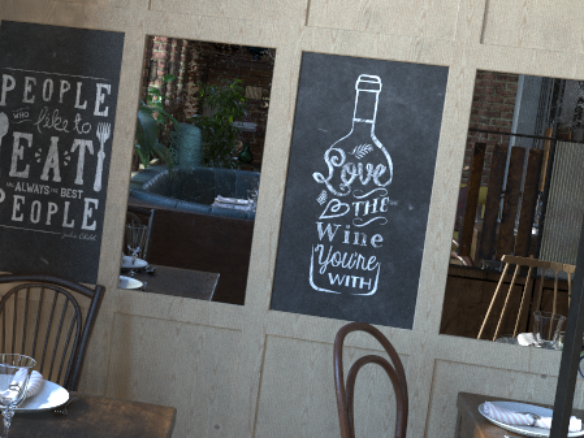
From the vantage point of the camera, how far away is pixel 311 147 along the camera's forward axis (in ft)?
11.1

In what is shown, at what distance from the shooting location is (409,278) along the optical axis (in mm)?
3449

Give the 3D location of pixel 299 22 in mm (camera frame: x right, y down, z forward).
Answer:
(21, -566, 3339)

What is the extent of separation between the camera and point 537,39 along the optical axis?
3363 millimetres

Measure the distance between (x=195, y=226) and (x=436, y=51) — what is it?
2.79ft

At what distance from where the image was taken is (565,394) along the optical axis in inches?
66.0

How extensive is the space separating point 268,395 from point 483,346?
0.63 metres

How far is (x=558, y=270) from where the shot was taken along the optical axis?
11.3ft

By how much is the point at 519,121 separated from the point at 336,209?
1.85 ft

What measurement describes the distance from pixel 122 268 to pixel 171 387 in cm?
39

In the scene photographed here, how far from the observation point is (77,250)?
343 cm

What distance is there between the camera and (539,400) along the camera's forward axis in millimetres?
3500

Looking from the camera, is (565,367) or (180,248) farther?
(180,248)

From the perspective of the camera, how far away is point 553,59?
336 cm

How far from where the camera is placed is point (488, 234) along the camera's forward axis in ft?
11.3

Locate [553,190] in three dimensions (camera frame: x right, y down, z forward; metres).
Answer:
(0.72, -0.08, 3.42)

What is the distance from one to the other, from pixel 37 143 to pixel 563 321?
160 cm

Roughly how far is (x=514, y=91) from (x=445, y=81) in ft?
0.62

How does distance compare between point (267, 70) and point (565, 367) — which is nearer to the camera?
point (565, 367)

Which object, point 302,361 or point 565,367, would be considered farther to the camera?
point 302,361

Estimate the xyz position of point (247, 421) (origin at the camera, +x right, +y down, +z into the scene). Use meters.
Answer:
(-0.13, 0.60, 3.49)
